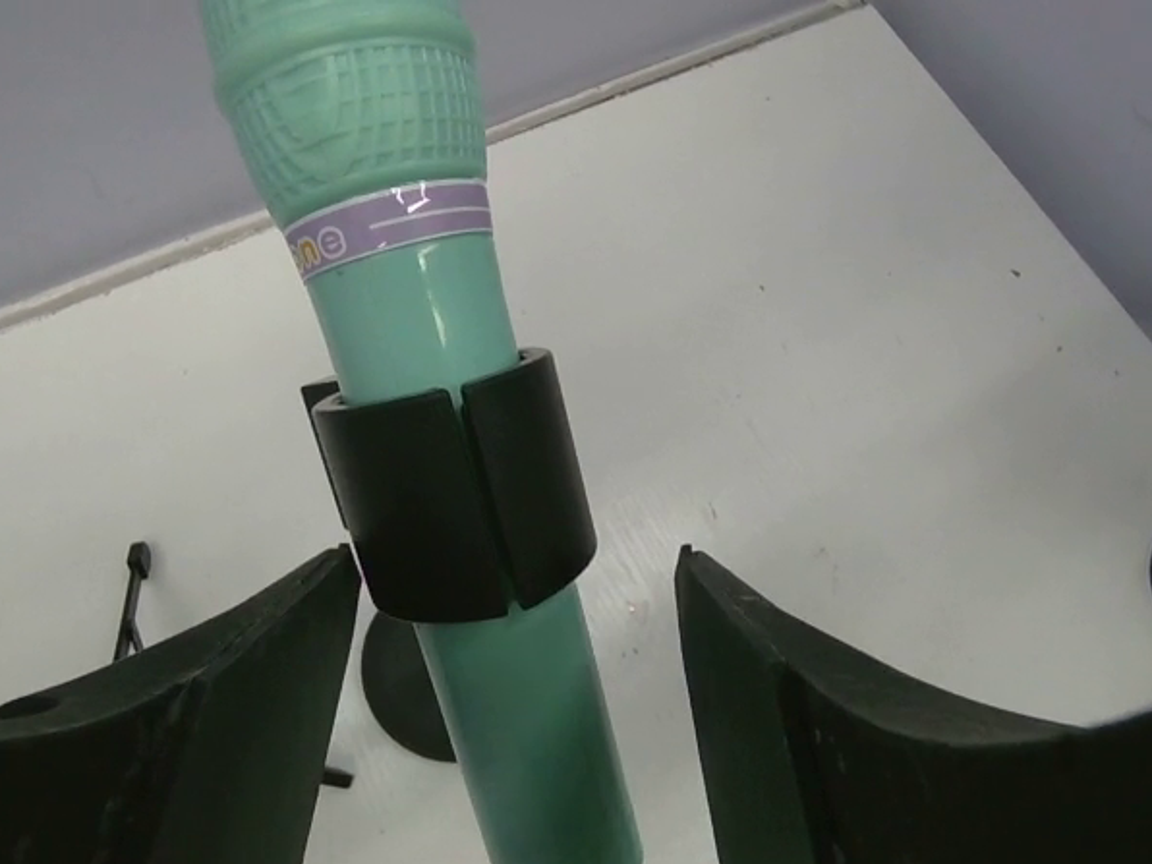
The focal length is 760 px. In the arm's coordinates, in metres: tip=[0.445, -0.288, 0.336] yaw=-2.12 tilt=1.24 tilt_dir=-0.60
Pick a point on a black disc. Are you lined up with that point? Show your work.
Black disc: pixel (399, 687)
Where the gripper would land if lowered vertically: (515, 568)
Gap right in the picture ≈ -0.035 m
Gap up in the picture ≈ 0.003 m
Picture right, in the arm's axes = (cos(yaw), sin(yaw)) = (cos(-2.12), sin(-2.12)) = (-0.522, -0.853)
Picture up, in the arm's axes = (-sin(yaw), cos(yaw)) = (0.853, -0.522)
Move = gap right · picture right + gap up · picture up = -0.035 · (-0.522, -0.853) + 0.003 · (0.853, -0.522) = (0.021, 0.028) m
New position = tip + move = (0.445, -0.288) + (0.021, 0.028) = (0.466, -0.260) m
Distance to move = √(0.021² + 0.028²) = 0.035 m
Lined up (within 0.02 m)? 0.035 ≥ 0.02, so no
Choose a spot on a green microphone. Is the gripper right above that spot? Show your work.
Green microphone: pixel (346, 97)
Where the gripper would land if lowered vertically: (515, 568)
Gap right in the picture ≈ -0.033 m
Gap up in the picture ≈ 0.057 m
Picture right, in the arm's axes = (cos(yaw), sin(yaw)) = (cos(-2.12), sin(-2.12)) = (-0.522, -0.853)
Picture up, in the arm's axes = (-sin(yaw), cos(yaw)) = (0.853, -0.522)
Move = gap right · picture right + gap up · picture up = -0.033 · (-0.522, -0.853) + 0.057 · (0.853, -0.522) = (0.066, -0.002) m
New position = tip + move = (0.445, -0.288) + (0.066, -0.002) = (0.511, -0.290) m
Distance to move = √(0.066² + (-0.002)²) = 0.066 m
Lined up (within 0.02 m)? 0.066 ≥ 0.02, so no
